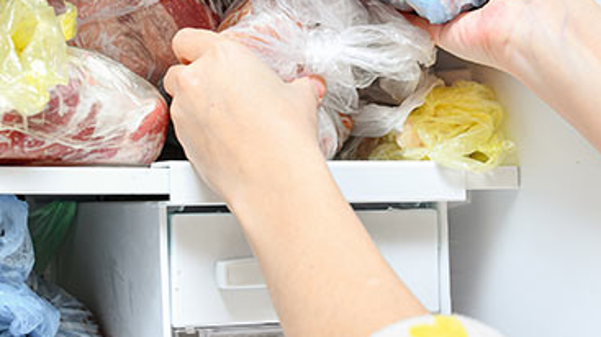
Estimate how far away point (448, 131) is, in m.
0.86
